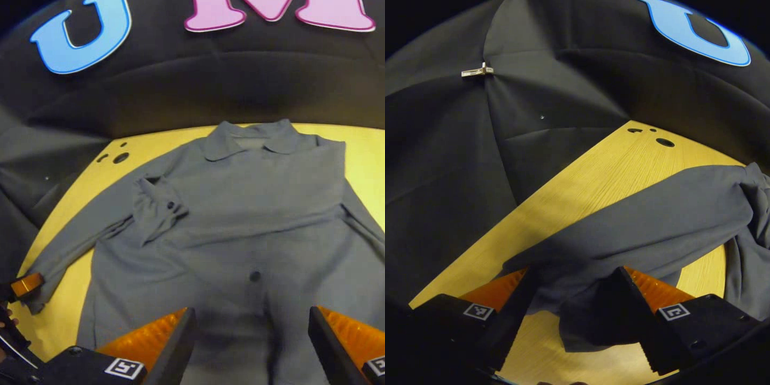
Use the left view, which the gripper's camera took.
[INFO] the grey button-up garment at (244,240) range from camera: 30.7 cm
[INFO] the spot at (104,303) distance from viewpoint: 29.3 cm
[INFO] viewer distance to the spot at (376,136): 41.0 cm
[INFO] point-to-point distance the spot at (376,136)–the spot at (104,303): 71.3 cm
[INFO] which nearer the spot at (317,141) vs the spot at (107,311): The spot at (107,311)
